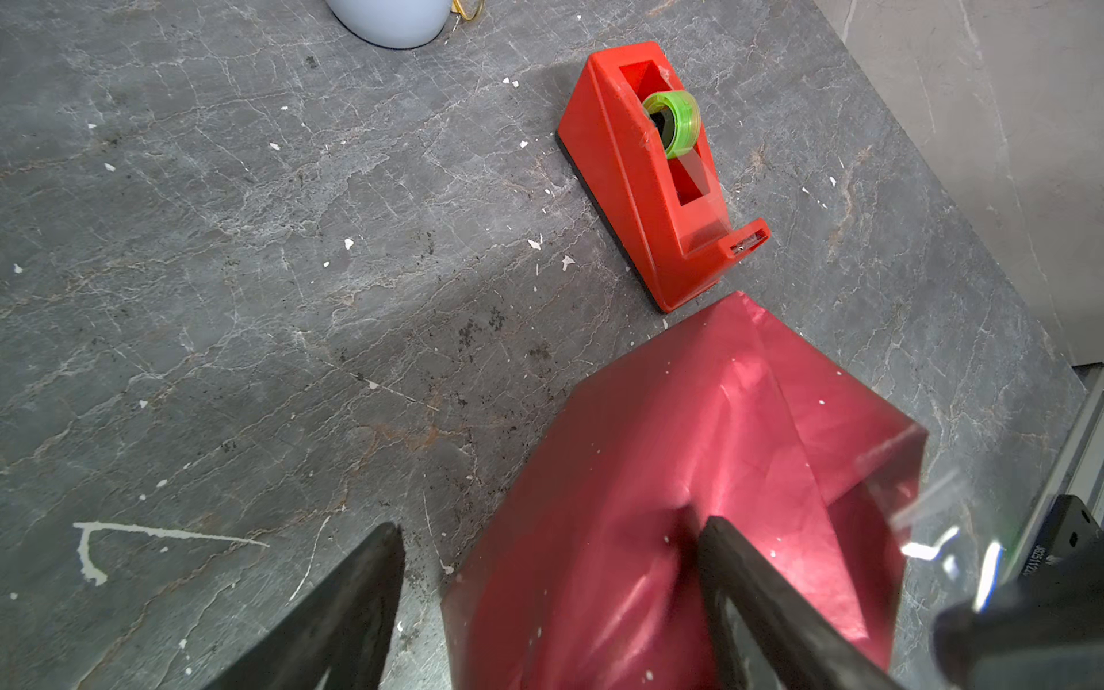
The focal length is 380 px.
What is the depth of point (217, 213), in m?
0.20
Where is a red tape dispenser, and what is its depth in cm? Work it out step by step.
Location: (630, 133)
Opposite edges: (590, 56), (719, 277)
Size in the image = sqrt((719 - 590)**2 + (277 - 56)**2) = 256 px
Actual size ~ 14.9 cm
Depth = focal length * actual size / size in the image = 380 * 14.9 / 256 = 22.1 cm
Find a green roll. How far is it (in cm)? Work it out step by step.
Location: (673, 111)
Opposite edges: (657, 129), (699, 109)
Size in the image = sqrt((699 - 657)**2 + (129 - 109)**2) = 47 px
Actual size ~ 2.8 cm
Depth = focal length * actual size / size in the image = 380 * 2.8 / 47 = 22.6 cm
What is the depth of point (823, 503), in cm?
9.8
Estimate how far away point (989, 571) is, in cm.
29.6
